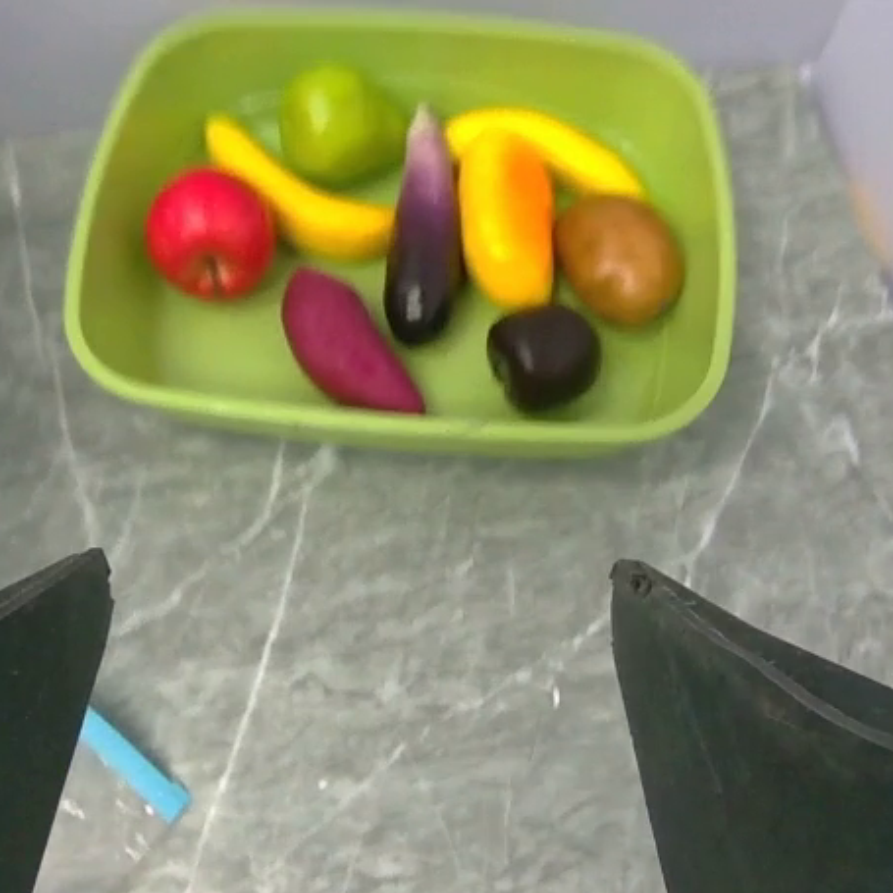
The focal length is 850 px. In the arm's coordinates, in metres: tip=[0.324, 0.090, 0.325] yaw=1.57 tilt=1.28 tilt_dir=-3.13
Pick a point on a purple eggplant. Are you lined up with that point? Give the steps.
Purple eggplant: pixel (424, 246)
Spot straight below the gripper: (406, 746)
Gap right in the image ≈ 0.014 m
Gap up in the image ≈ 0.277 m
Image right, in the arm's axes = (cos(yaw), sin(yaw)) = (cos(1.57), sin(1.57)) = (0.001, 1.000)
Image up, in the arm's axes = (-sin(yaw), cos(yaw)) = (-1.000, 0.001)
Move = gap right × image right + gap up × image up = 0.014 × (0.001, 1.000) + 0.277 × (-1.000, 0.001) = (-0.277, 0.014) m
Goal = tip + move = (0.324, 0.090) + (-0.277, 0.014) = (0.047, 0.104) m
Distance to move = √((-0.277)² + 0.014²) = 0.277 m
Lined up (within 0.02 m)? 0.277 ≥ 0.02, so no
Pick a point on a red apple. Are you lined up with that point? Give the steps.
Red apple: pixel (212, 234)
Spot straight below the gripper: (406, 746)
Gap right in the image ≈ -0.106 m
Gap up in the image ≈ 0.271 m
Image right, in the arm's axes = (cos(yaw), sin(yaw)) = (cos(1.57), sin(1.57)) = (0.001, 1.000)
Image up, in the arm's axes = (-sin(yaw), cos(yaw)) = (-1.000, 0.001)
Move = gap right × image right + gap up × image up = -0.106 × (0.001, 1.000) + 0.271 × (-1.000, 0.001) = (-0.271, -0.106) m
Goal = tip + move = (0.324, 0.090) + (-0.271, -0.106) = (0.053, -0.016) m
Distance to move = √((-0.271)² + (-0.106)²) = 0.291 m
Lined up (within 0.02 m)? 0.291 ≥ 0.02, so no
